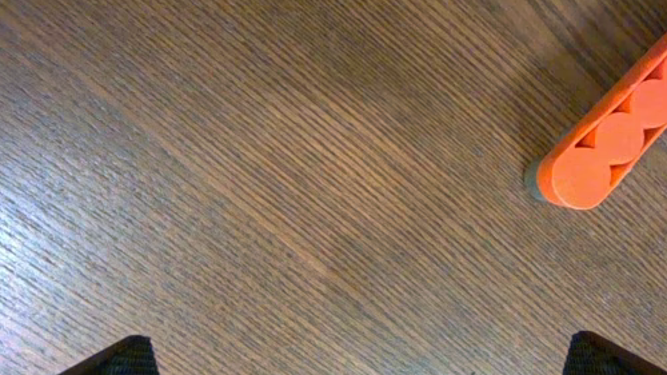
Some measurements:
Pixel <415, 72> — depth?
(A) 5.6 in
(B) 3.4 in
(C) 2.1 in
(D) 1.3 in
A
What is the true 3D distance from pixel <520, 176> to pixel <128, 168>?
(A) 5.1 in
(B) 8.0 in
(C) 3.2 in
(D) 12.6 in
A
Please verify whether the lens is less than 9 in from pixel <346, 364>.
(A) Yes
(B) No
A
Are the camera and pixel <520, 176> separated by more than 10 in?
(A) Yes
(B) No
B
From the viewpoint of this shot, is pixel <267, 223> under 7 in away?
(A) No
(B) Yes
B
Find the distance between pixel <270, 212> and the camera.
(A) 5.6 in
(B) 11.7 in
A
Depth estimate for pixel <128, 168>, please.
(A) 9.8 in
(B) 3.2 in
(C) 5.6 in
(D) 17.0 in
C
For this image, determine the depth of pixel <332, 242>.
(A) 5.7 in
(B) 3.1 in
A
